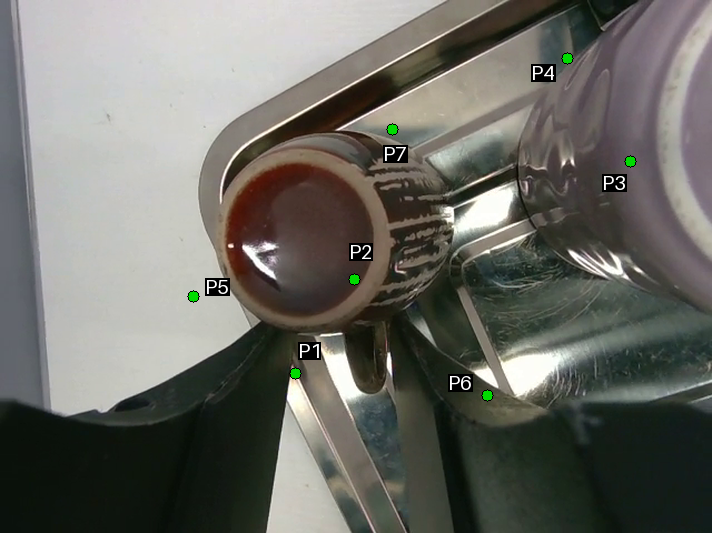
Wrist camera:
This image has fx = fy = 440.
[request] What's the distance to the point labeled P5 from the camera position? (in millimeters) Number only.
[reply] 203
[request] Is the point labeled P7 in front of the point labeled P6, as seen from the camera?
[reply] No
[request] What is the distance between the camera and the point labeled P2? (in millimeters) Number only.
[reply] 99
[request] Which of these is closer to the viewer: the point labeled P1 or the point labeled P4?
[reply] point labeled P4
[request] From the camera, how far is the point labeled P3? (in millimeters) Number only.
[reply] 85
